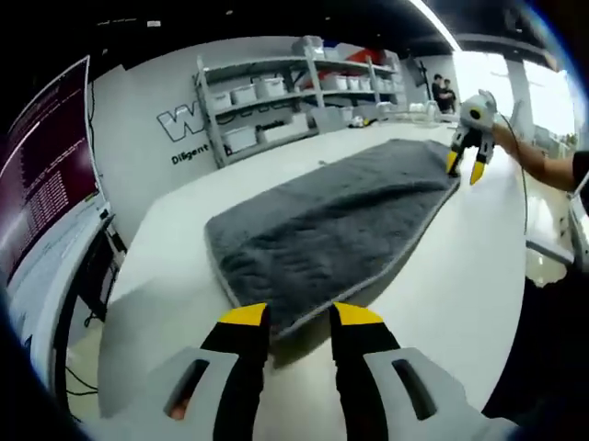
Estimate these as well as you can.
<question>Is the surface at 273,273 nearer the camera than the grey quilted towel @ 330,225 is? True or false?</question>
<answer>True.</answer>
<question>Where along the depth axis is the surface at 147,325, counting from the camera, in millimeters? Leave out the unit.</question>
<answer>151</answer>
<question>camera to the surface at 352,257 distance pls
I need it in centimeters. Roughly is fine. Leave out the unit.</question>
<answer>19</answer>
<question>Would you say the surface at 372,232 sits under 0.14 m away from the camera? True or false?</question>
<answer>False.</answer>
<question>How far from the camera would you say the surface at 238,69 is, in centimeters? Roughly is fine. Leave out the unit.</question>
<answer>186</answer>
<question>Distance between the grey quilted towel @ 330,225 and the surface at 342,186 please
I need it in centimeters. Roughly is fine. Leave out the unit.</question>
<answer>13</answer>
